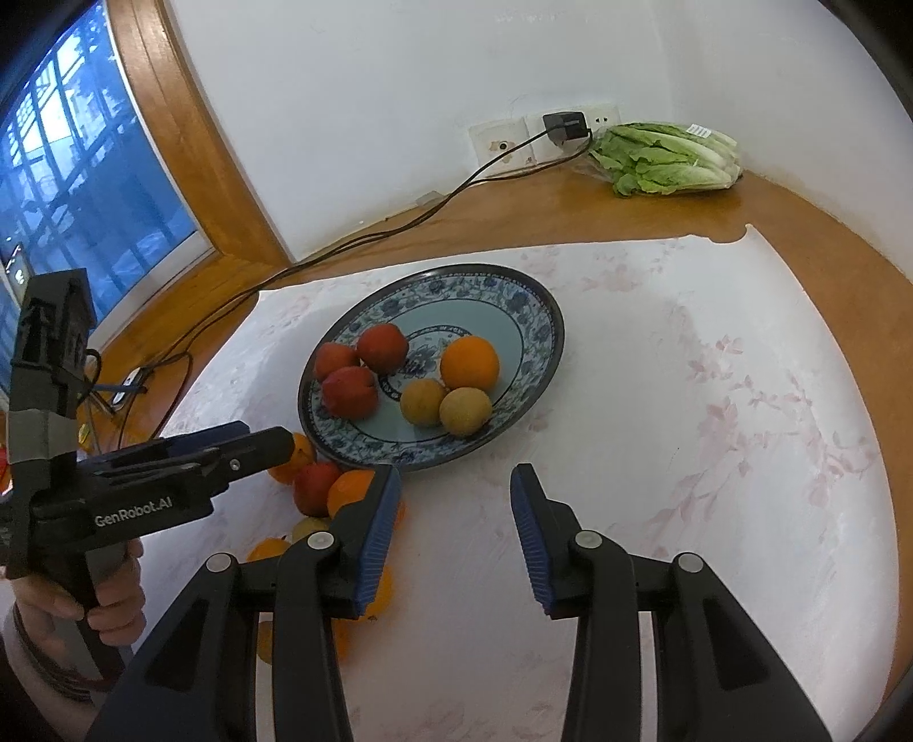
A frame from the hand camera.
1. Hey, which is nearer the camera, the yellow fruit at <464, 408> or the blue-patterned plate at <496, 302>?
The yellow fruit.
2. How wide should I open the fingers to get around the yellow fruit at <464, 408>?
2.5 centimeters.
